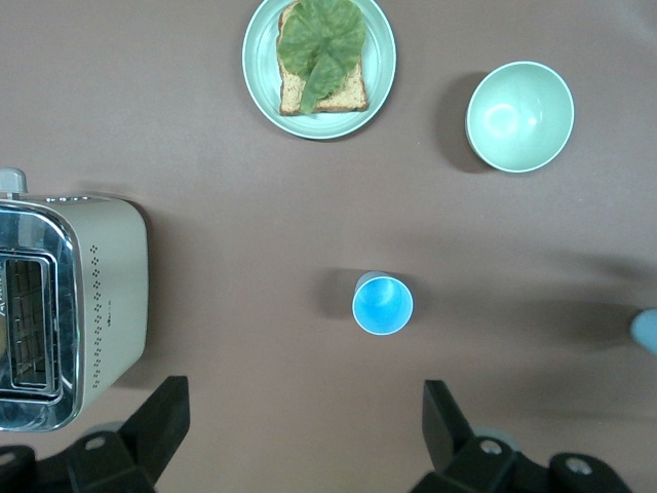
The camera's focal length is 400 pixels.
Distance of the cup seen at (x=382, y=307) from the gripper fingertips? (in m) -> 0.424 metres
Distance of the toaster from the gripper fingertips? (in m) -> 0.349 metres
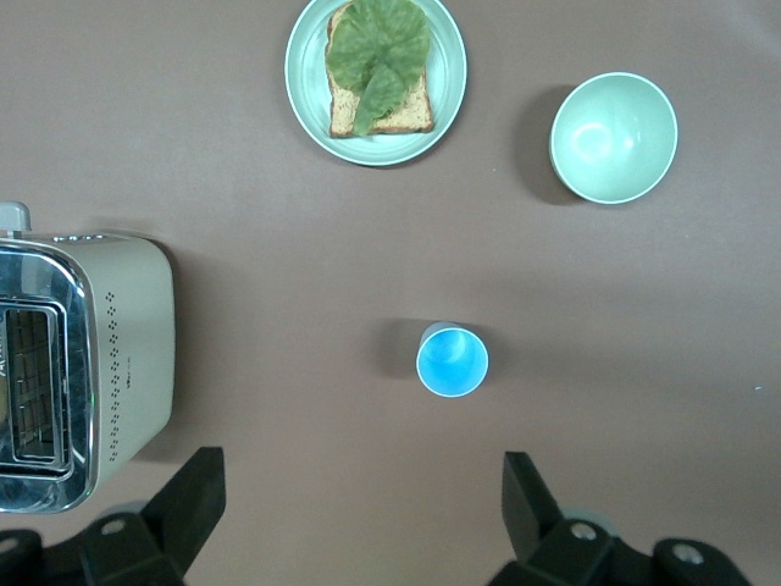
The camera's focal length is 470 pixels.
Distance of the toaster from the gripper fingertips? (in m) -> 0.352 metres
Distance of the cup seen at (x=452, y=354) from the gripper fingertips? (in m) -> 0.428 metres
